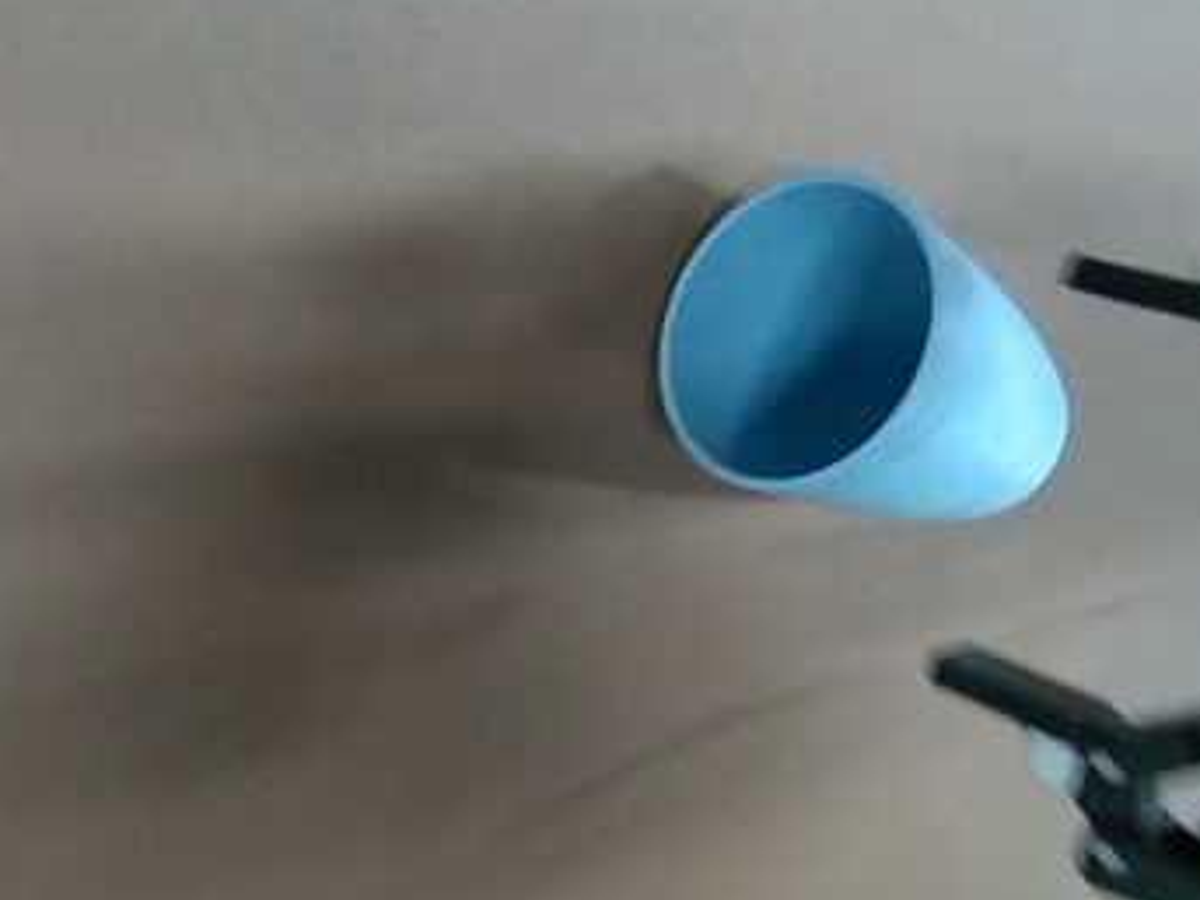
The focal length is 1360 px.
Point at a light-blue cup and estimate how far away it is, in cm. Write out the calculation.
Position in the image: (844, 362)
Edge pixels: (668, 308), (1060, 381)
Size in pixels = sqrt((1060 - 668)^2 + (381 - 308)^2) = 399 px
Actual size ≈ 11.1 cm
Distance from the camera = focal length * actual size / size in pixels = 1360 * 11.1 / 399 = 37.8 cm
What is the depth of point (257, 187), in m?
0.29
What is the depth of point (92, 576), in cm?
29.9
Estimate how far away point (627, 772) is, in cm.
41.3
